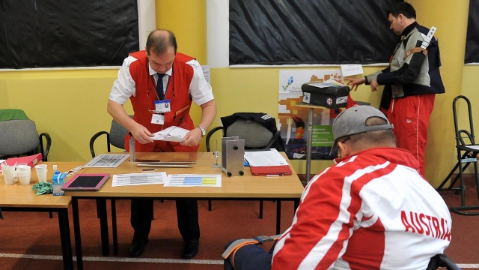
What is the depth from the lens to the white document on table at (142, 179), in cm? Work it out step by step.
Edges: (112, 180), (166, 177)
Actual span parallel to the image plane ≈ 29.5 cm
Span in the image = √((166 − 112)² + (180 − 177)²) = 54 px
Focal length ≈ 370 px
Distance = focal length × actual span / span in the image = 370 × 29.5 / 54 = 202.1 cm
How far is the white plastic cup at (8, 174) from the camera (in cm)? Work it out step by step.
Edges: (8, 167), (8, 185)
Actual span parallel to the image plane ≈ 9.8 cm
Span in the image = 185 − 167 = 18 px
Distance = focal length × actual span / span in the image = 370 × 9.8 / 18 = 201.4 cm
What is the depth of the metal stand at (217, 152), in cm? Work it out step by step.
Edges: (217, 140), (216, 167)
Actual span parallel to the image plane ≈ 16.9 cm
Span in the image = √((217 − 216)² + (167 − 140)²) = 27 px
Distance = focal length × actual span / span in the image = 370 × 16.9 / 27 = 231.6 cm
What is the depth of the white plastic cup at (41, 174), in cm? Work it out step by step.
Edges: (40, 164), (40, 182)
Actual span parallel to the image plane ≈ 10.0 cm
Span in the image = 182 − 164 = 18 px
Distance = focal length × actual span / span in the image = 370 × 10.0 / 18 = 205.6 cm
